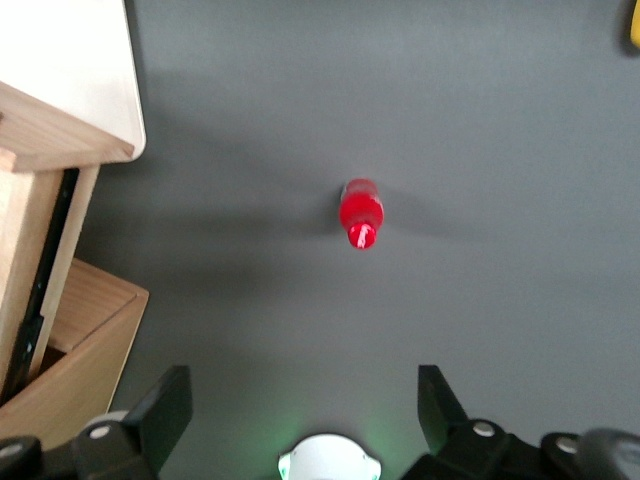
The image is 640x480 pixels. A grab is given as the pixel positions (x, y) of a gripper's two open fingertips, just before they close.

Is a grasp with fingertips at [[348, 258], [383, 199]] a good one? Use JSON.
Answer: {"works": true}

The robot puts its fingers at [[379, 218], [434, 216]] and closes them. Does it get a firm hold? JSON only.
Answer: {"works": false, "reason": "finger_hits_object"}

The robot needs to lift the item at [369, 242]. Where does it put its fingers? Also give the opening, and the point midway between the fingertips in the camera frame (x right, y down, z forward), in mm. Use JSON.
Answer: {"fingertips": [[332, 215], [395, 231]], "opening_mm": 68, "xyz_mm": [41, -17, 403]}

